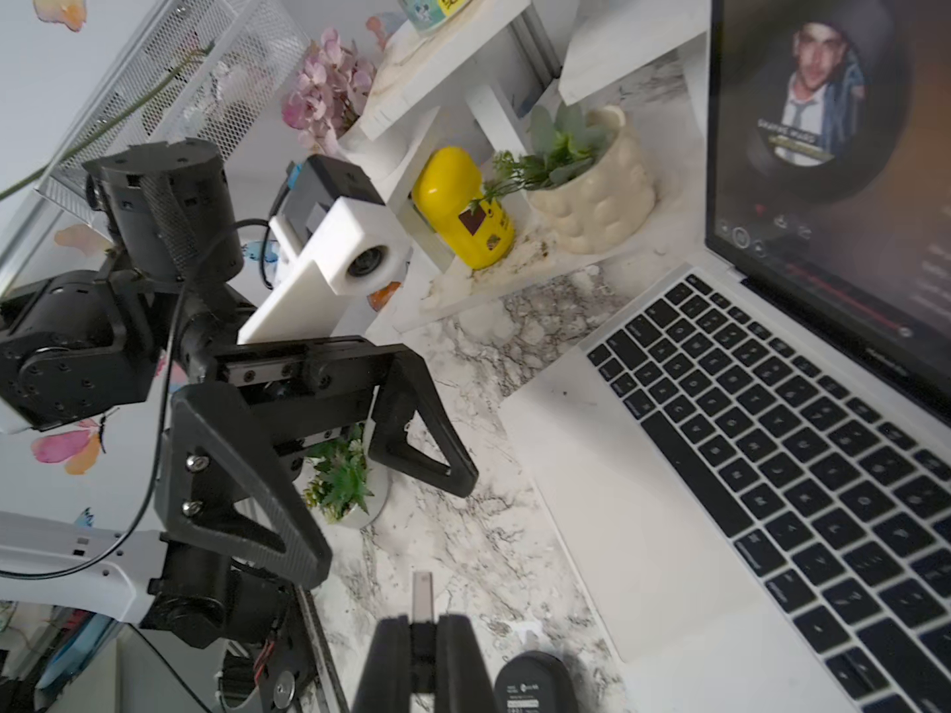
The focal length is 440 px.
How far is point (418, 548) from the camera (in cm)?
42.3
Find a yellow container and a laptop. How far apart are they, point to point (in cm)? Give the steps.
Yellow container: at (476, 233), depth ≈ 48.7 cm
Laptop: at (780, 448), depth ≈ 26.9 cm
Gap across the image ≈ 24.7 cm
Depth gap = 48.7 - 26.9 = 21.8 cm
Distance = sqrt(gap across the image^2 + depth gap^2) = sqrt(24.7^2 + 21.8^2) = 32.9 cm
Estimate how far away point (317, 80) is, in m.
0.406
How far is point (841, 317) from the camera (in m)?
0.268
